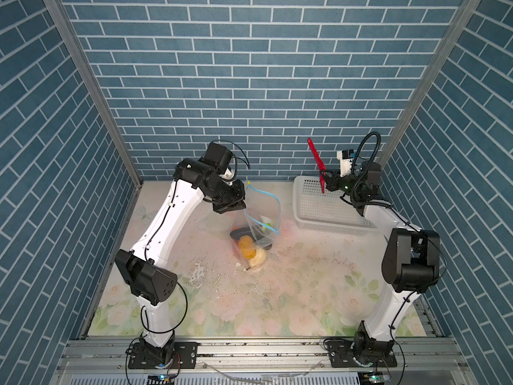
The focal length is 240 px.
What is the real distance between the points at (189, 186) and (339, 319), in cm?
68.7
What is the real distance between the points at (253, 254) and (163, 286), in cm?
42.4
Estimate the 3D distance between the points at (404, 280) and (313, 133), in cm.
71.5
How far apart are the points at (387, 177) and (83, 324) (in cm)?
138.1
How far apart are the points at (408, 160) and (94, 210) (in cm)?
124.7
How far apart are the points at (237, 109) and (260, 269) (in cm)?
63.2
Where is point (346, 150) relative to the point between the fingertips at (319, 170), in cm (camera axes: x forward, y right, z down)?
-12.0, 5.4, -5.0
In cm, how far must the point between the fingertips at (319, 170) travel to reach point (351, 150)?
14.6
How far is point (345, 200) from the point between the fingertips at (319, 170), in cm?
16.7
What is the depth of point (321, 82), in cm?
88.9
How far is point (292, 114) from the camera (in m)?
0.99
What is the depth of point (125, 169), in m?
1.16
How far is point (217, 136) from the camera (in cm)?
106.5
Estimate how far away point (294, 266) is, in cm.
95.0
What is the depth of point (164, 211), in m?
0.50
